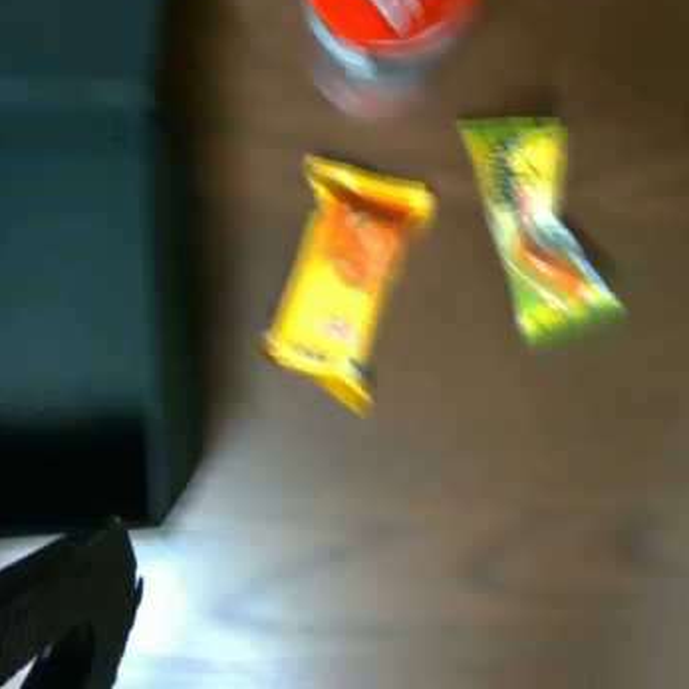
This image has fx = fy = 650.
Which direction in the picture, right or left, would the green packet @ x=562, y=294 travel if it were pushed directly away from the gripper?
right
An instruction says 'move ___ from the green packet @ x=562, y=294 to reach the yellow packet @ x=372, y=213' in the camera's view. Which word would make it wrong, right or left?
right
